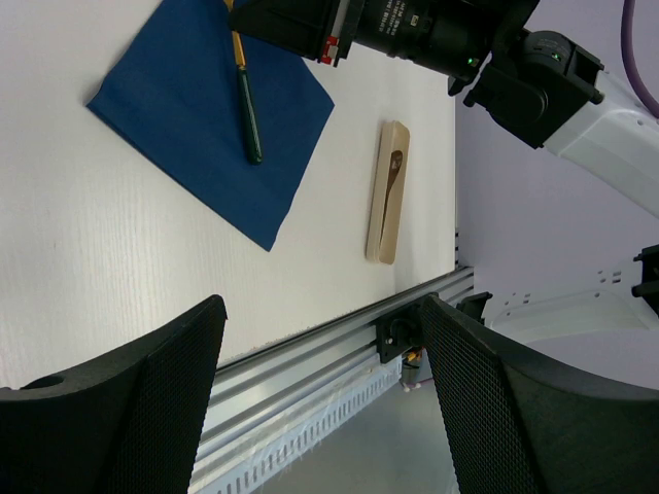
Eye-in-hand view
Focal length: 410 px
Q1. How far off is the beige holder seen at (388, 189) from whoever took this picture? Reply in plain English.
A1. From where the picture was taken, the beige holder seen at (388, 189) is about 22.5 in away.

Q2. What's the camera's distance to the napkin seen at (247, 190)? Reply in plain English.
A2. From the lens, the napkin seen at (247, 190) is about 15.1 in away.

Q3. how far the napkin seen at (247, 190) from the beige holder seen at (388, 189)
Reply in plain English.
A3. The beige holder seen at (388, 189) lies at a distance from the napkin seen at (247, 190) of about 9.8 in.

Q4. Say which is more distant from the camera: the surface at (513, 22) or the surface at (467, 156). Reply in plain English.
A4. Comparing the surface at (513, 22) with the surface at (467, 156), the object at greater depth is the surface at (467, 156).

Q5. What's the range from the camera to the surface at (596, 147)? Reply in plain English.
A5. The surface at (596, 147) lies at roughly 12.4 in from the camera.

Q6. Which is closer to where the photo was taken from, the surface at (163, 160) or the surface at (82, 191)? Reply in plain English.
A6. When the surface at (163, 160) and the surface at (82, 191) are compared by distance to the camera, the closer is the surface at (82, 191).

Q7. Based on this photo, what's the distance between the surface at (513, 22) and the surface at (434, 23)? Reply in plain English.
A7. In the real scene, the surface at (513, 22) and the surface at (434, 23) are separated by 2.2 in, point to point.

